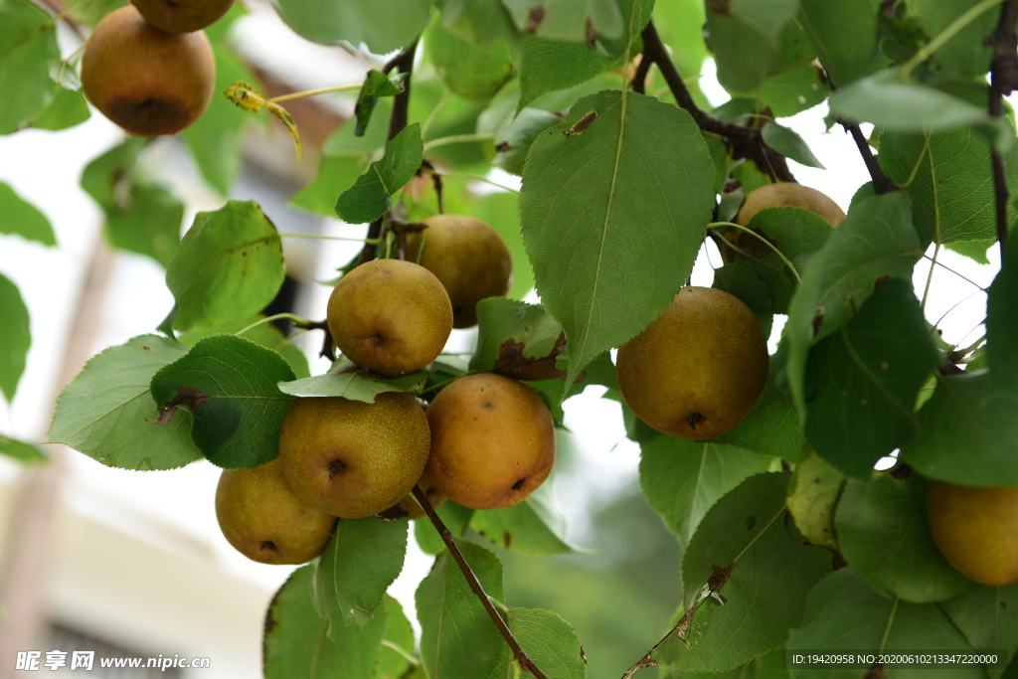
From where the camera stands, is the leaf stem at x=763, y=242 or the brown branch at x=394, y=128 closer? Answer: The leaf stem.
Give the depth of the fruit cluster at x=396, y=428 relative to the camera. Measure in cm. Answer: About 40.4 centimeters.
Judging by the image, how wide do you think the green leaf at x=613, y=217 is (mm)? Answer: About 55 millimeters.
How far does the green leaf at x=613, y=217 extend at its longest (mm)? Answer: About 87 millimeters.
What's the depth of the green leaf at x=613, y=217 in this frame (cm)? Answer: About 39.7 centimeters.
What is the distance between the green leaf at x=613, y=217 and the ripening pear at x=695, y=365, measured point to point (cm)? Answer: About 5.1 centimeters.
